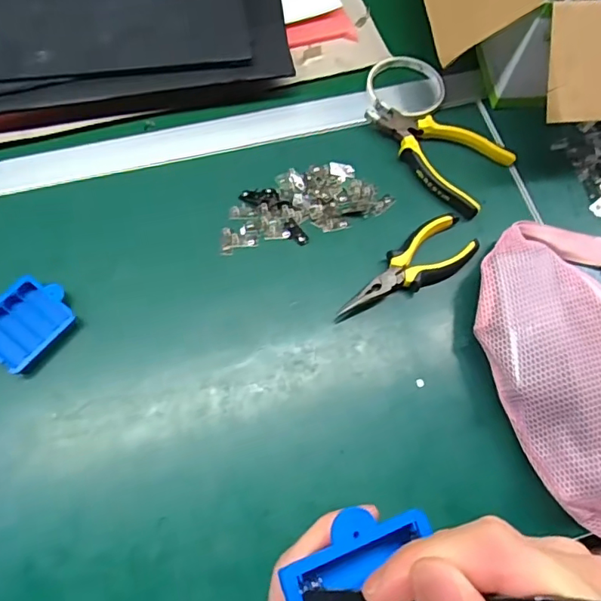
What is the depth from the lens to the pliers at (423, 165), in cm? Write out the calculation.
Opposite edges: (366, 118), (473, 198)
Real span across the line of sight ≈ 14.2 cm
Apparent span = √((473 − 366)² + (198 − 118)²) = 134 px
Focal length ≈ 530 px
Depth = focal length × real span / apparent span = 530 × 14.2 / 134 = 56.2 cm
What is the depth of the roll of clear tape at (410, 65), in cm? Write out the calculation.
Opposite edges: (365, 86), (445, 86)
Real span across the line of sight ≈ 9.0 cm
Apparent span = 445 − 365 = 80 px
Depth = focal length × real span / apparent span = 530 × 9.0 / 80 = 59.6 cm
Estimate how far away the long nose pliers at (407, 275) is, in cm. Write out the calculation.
Opposite edges: (334, 320), (459, 219)
Real span across the line of sight ≈ 15.5 cm
Apparent span = √((459 − 334)² + (320 − 219)²) = 161 px
Depth = focal length × real span / apparent span = 530 × 15.5 / 161 = 51.0 cm
